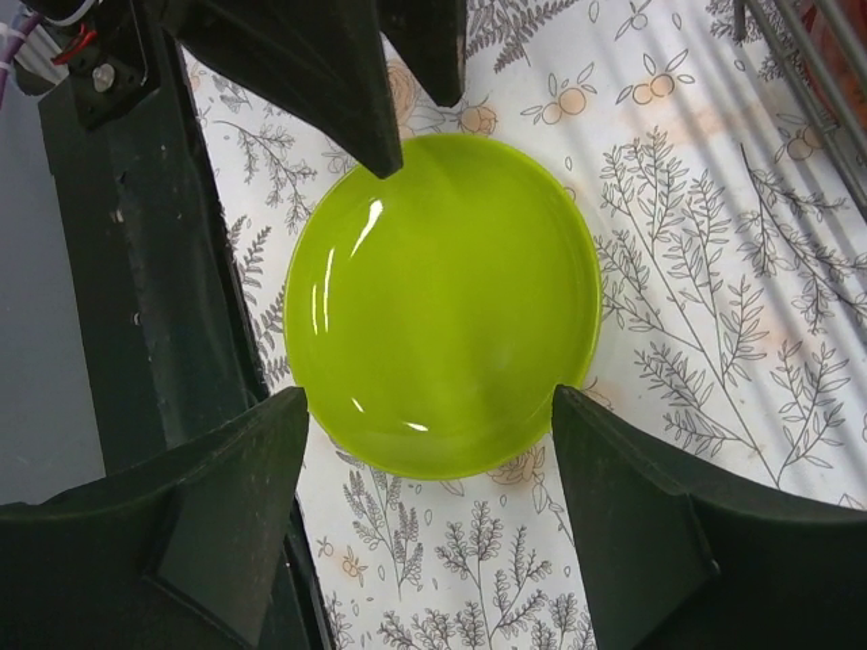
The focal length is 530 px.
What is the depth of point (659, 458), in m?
0.092
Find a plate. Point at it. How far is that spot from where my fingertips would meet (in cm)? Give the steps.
Where the fingertips would meet: pixel (429, 399), depth ≈ 14.9 cm
Plate: pixel (443, 285), depth ≈ 24.1 cm
Ahead = object depth − fingertip depth = 24.1 − 14.9 = 9.2 cm
Right of the fingertips ≈ 0.6 cm
Down from the fingertips ≈ -4.0 cm
Straight-line distance = √(ahead² + right² + down²) = √(9.2² + 0.6² + (-4.0)²) = 10.0 cm
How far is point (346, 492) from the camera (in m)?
0.261
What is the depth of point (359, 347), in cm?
25.4
